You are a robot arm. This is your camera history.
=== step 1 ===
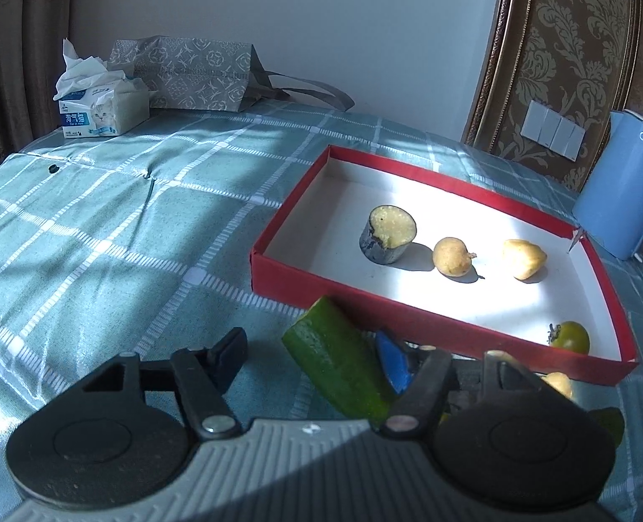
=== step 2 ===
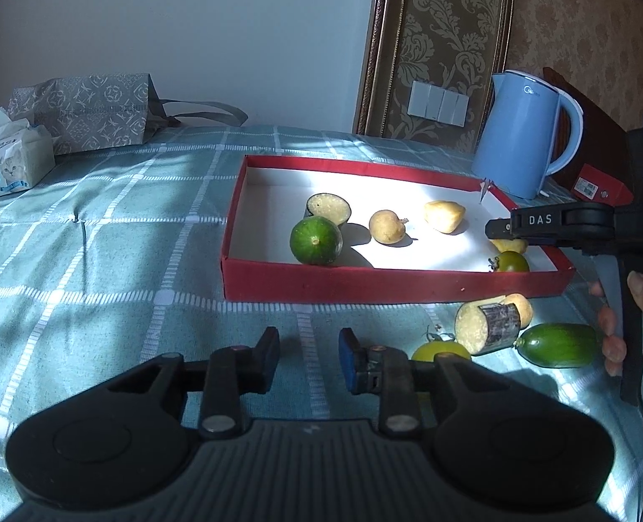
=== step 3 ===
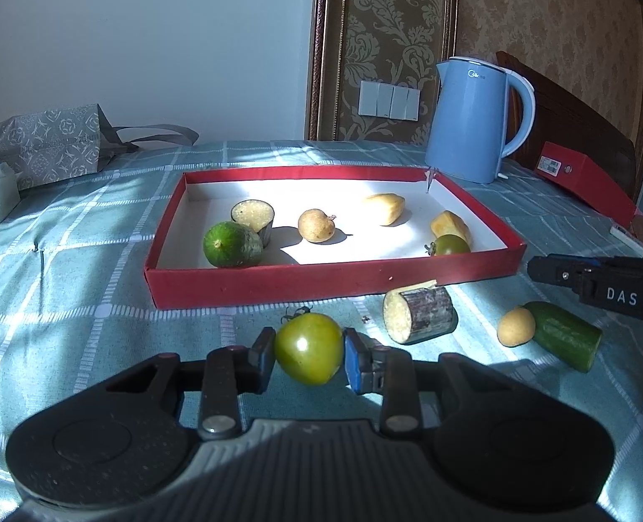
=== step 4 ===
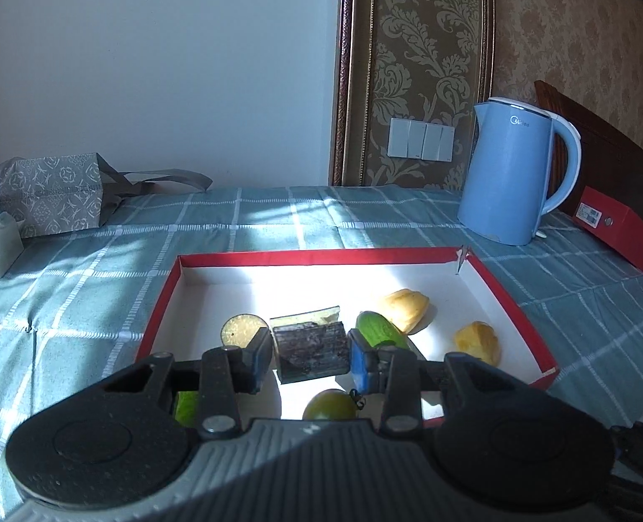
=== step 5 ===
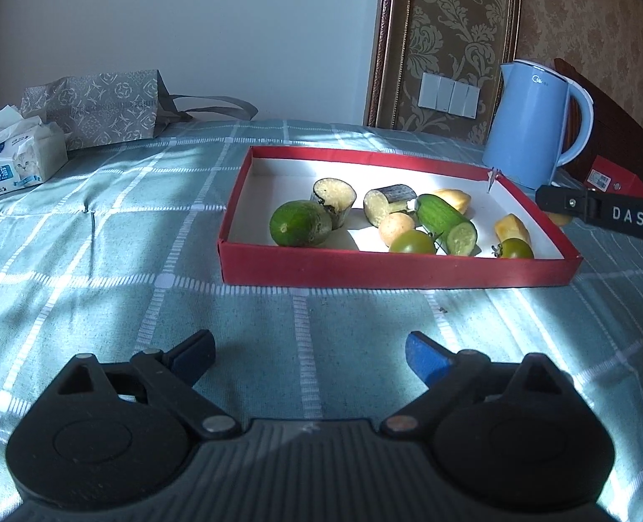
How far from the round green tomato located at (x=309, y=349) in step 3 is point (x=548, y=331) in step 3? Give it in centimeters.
16.9
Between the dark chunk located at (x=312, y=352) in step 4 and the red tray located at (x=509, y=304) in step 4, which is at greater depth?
red tray
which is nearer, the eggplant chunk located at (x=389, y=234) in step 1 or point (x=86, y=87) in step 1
eggplant chunk located at (x=389, y=234) in step 1
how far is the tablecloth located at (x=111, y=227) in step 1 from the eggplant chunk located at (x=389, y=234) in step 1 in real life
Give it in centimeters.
22.0
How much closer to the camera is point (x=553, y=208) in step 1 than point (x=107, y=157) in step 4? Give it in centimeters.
18.7
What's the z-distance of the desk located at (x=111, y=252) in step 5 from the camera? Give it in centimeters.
20.5
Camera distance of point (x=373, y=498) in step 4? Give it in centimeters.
4.0
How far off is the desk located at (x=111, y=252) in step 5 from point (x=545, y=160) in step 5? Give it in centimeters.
65.4
